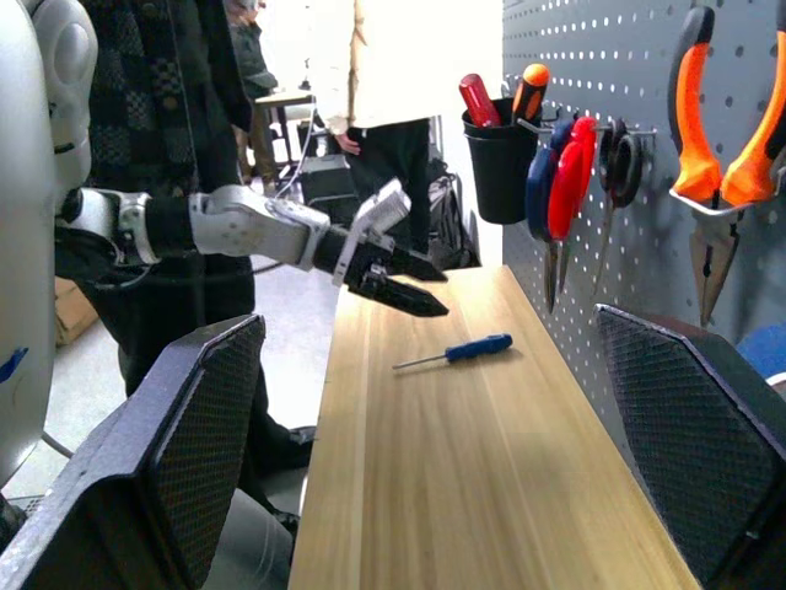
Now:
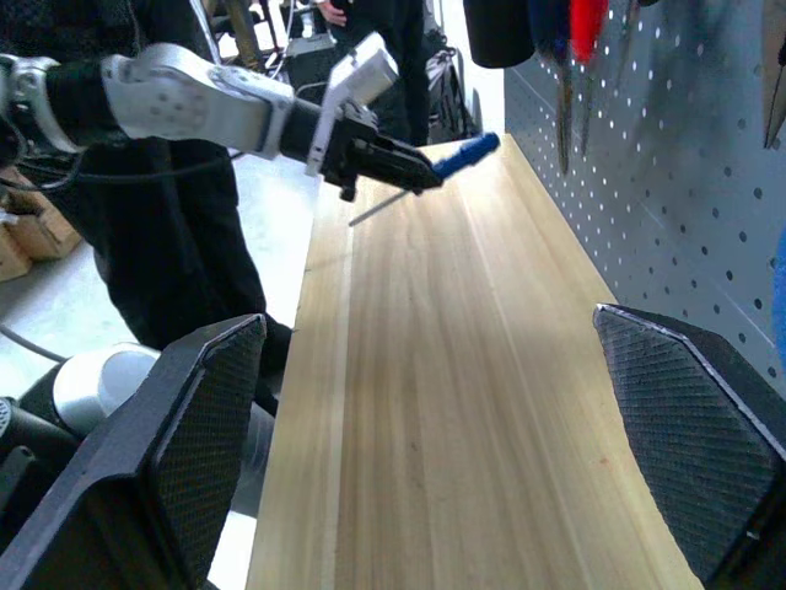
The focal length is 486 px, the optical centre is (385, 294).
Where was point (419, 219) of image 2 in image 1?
[428, 341]
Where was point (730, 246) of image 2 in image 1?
hidden
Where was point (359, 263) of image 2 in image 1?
[374, 377]
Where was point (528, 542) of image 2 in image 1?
out of view
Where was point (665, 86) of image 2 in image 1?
[633, 261]
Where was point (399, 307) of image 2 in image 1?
[411, 422]
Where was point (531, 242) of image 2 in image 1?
[527, 368]
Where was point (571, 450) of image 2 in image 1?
[567, 564]
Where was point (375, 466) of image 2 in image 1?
[391, 571]
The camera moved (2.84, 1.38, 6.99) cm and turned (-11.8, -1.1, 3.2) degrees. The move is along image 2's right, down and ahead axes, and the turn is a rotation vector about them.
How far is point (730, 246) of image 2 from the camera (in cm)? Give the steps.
In image 1: hidden, so can't triangulate
Depth by eye ≈ 27.3 cm
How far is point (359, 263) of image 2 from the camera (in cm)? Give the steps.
In image 1: (374, 377)
Lens distortion: small
Without the rotation = (374, 377) rotated by (11.8, 1.1, -3.2) degrees = (385, 276)
Parallax in x = 385 - 359 = 26 px
Pixels from centre = 385 - 385 = 0 px
Depth = (focal length · move right - pixels from centre · move ahead) / parallax = (486 · 2.84 - 0 · 6.99) / 26 = (1380.24 - 0) / 26 = 1380.24 / 26 = 53.1 cm
